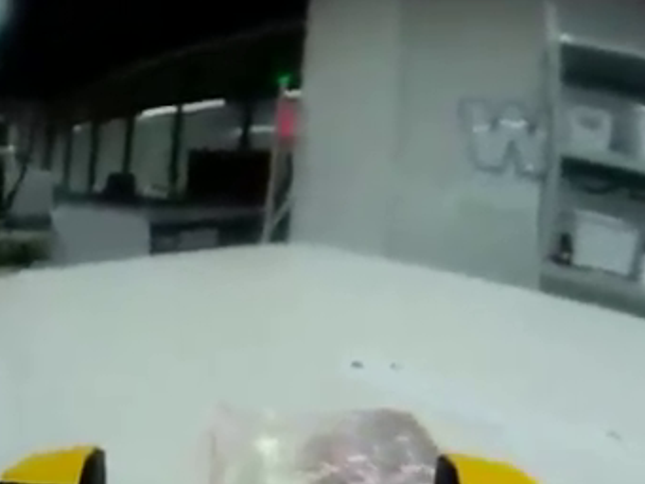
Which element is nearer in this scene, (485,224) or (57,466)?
(57,466)

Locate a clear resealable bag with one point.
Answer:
[318, 460]

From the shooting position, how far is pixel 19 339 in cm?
27.5

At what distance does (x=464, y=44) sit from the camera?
2394 mm

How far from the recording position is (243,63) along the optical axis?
3.383m

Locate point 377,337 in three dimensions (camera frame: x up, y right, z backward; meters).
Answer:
(-0.101, 0.060, -0.419)

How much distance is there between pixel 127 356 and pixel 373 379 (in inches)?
8.07

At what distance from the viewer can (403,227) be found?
2675 mm

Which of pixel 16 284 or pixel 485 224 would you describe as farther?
pixel 485 224

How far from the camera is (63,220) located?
2.192 m

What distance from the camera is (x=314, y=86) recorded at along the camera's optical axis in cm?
265.8

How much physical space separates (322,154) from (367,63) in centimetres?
70.2

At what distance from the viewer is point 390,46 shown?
242.1 centimetres

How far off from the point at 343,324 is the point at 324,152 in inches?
91.12

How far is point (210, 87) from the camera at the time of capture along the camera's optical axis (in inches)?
139.32

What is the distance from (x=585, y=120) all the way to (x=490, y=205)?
87.7 centimetres

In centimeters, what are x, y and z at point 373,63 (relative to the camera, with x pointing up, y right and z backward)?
(118.3, 36.8, -247.6)

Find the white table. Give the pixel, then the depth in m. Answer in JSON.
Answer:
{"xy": [6, 371], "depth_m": 0.220}

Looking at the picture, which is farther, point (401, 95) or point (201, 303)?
point (401, 95)
